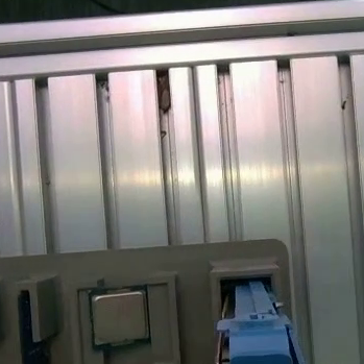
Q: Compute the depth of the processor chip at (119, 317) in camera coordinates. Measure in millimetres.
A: 251
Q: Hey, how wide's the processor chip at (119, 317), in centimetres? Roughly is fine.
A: 3
